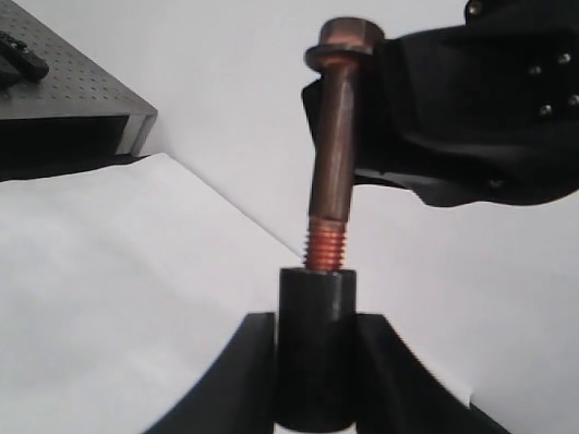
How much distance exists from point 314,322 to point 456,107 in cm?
6.6

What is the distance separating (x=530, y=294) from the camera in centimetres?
68.7

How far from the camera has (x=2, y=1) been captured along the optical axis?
2.907 ft

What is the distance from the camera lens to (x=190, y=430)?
7.3cm

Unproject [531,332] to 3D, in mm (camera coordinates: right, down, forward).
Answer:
(314, 149, 696)

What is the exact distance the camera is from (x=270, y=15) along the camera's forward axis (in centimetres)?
74.5

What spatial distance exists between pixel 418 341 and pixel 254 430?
72.7cm

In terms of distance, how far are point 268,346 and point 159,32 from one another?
80.8 cm

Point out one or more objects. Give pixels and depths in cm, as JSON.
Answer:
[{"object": "sleeve", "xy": [316, 366], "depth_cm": 10.9}, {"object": "bolt", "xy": [334, 154], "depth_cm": 11.9}]

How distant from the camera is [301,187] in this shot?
791 millimetres

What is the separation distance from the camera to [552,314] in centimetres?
68.1

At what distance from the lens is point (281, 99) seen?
76.9 cm

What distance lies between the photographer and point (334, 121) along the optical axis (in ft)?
0.39

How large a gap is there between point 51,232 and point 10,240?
47mm

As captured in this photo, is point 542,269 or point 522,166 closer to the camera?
point 522,166

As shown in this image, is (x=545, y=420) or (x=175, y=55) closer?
(x=545, y=420)

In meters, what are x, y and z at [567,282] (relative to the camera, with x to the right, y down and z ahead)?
(0.345, 0.082, 0.665)

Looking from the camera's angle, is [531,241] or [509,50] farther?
[531,241]
